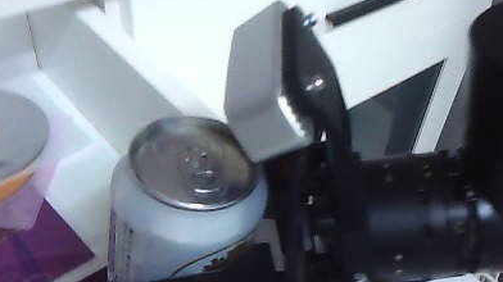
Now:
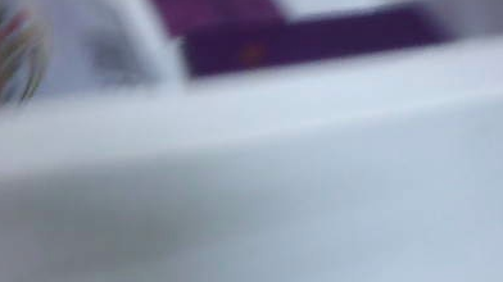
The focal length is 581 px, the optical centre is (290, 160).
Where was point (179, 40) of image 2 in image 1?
out of view
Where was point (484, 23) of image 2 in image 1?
hidden
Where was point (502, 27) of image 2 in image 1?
hidden
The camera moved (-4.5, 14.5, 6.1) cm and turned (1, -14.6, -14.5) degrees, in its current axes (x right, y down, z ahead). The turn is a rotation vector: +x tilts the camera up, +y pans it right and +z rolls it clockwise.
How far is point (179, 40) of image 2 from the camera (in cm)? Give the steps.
Same point in image 1: out of view, so can't triangulate
Depth ≈ 33.1 cm
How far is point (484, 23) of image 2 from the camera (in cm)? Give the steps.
Same point in image 1: hidden, so can't triangulate
Depth ≈ 31.1 cm
